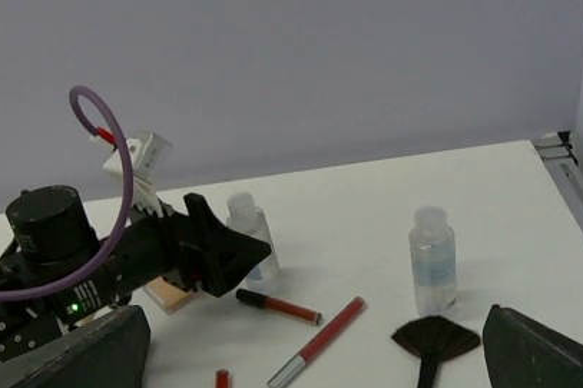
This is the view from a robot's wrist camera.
**Question:** distance from camera to the thin black brush at pixel (433, 340)?
**Answer:** Roughly 520 mm

**Question:** Is the tool tip left of the thin black brush at pixel (433, 340)? Answer yes or no.
**Answer:** Yes

